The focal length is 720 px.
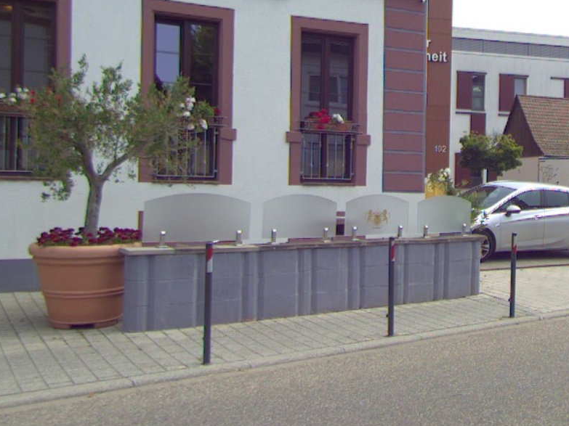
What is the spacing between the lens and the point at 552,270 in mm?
11389

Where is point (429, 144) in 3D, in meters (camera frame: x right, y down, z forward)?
(5.01, -2.28, 24.19)

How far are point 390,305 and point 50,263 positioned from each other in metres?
3.82

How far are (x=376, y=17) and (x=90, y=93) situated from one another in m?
4.95

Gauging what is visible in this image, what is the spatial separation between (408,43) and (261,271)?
16.8ft

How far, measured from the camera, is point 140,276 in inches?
301

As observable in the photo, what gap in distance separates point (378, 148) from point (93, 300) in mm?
5290

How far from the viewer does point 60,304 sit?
7.76m

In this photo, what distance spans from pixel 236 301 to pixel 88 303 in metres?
1.50

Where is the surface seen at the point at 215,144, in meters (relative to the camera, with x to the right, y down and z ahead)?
(-0.97, -0.95, 10.67)

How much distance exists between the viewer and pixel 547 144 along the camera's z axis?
123 ft

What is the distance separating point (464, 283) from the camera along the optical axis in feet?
32.4

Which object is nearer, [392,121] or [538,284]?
[538,284]

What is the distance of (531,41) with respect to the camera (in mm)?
54122

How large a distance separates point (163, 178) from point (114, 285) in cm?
277

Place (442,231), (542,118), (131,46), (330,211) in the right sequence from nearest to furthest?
(442,231) < (131,46) < (330,211) < (542,118)

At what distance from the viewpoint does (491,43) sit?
176ft

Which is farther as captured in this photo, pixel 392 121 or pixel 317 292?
pixel 392 121

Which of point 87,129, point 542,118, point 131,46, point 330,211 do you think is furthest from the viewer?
point 542,118

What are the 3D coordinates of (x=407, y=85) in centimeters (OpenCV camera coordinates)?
(201, -202, 1153)

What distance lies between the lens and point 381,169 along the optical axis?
11470 mm

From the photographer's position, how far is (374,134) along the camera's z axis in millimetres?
11393

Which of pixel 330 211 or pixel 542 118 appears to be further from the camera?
pixel 542 118
